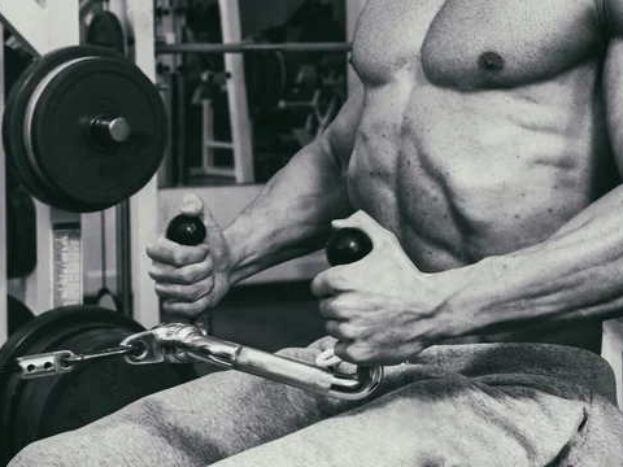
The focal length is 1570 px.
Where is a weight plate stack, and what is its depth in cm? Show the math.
Position in the image: (85, 129)
Endpoints: (82, 212), (87, 46)
Size in pixels = √((87 - 82)² + (212 - 46)²) = 166 px
Real size ≈ 33.5 cm
Distance from the camera = focal length · real size / size in pixels = 1570 · 33.5 / 166 = 316.8 cm
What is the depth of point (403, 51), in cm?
248.6
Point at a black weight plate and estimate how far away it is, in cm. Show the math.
Position in the image: (87, 389)
Endpoints: (13, 422), (181, 367)
Size in pixels = √((181 - 13)² + (422 - 367)²) = 177 px
Real size ≈ 35.5 cm
Distance from the camera = focal length · real size / size in pixels = 1570 · 35.5 / 177 = 314.9 cm
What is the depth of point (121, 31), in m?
3.912
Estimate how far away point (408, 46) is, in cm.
248.2
